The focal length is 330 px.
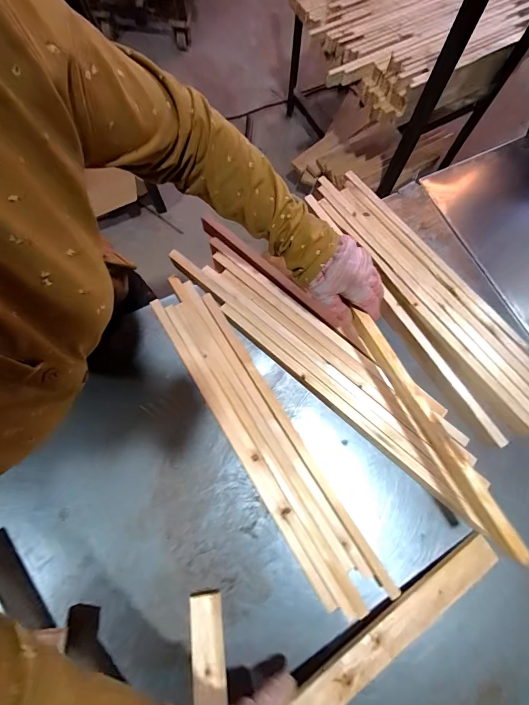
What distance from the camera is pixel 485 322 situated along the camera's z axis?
516 mm

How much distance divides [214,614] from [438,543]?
12.91 inches

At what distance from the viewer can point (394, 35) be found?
1.009m

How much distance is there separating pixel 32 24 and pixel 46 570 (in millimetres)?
583

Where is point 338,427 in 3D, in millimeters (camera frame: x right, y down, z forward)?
(116, 118, 518)

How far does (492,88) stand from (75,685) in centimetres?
159.9

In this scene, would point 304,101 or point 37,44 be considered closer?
point 37,44

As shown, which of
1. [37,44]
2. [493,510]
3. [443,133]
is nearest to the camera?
[37,44]

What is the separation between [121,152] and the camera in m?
0.273

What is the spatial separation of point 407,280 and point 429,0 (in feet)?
3.711

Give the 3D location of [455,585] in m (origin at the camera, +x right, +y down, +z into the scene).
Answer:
(0.254, 0.311, 0.442)

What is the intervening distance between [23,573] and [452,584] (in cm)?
58.5

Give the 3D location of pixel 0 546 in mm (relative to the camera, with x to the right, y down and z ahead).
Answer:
(-378, 277, 475)

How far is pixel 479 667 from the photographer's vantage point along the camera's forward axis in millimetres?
436

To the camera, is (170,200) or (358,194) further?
(170,200)

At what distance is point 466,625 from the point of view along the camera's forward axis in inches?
17.60

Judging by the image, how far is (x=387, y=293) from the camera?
518 mm

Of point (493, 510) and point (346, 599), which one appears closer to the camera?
point (493, 510)

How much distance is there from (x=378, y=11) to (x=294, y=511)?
1.430 metres

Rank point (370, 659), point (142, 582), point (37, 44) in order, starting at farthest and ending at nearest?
point (142, 582) → point (370, 659) → point (37, 44)

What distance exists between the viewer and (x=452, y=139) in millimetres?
1271

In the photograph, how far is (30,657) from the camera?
0.254 metres

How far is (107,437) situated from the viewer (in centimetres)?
51.6
